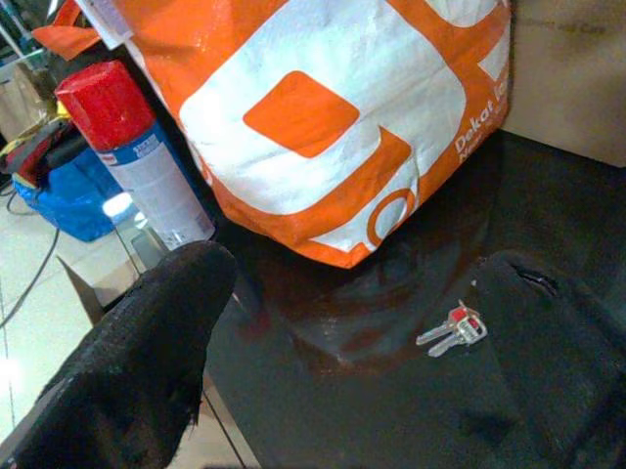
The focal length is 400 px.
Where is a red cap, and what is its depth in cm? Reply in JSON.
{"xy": [105, 103], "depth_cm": 31.8}
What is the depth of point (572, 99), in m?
0.368
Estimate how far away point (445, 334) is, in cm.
30.5
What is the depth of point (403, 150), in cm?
31.8
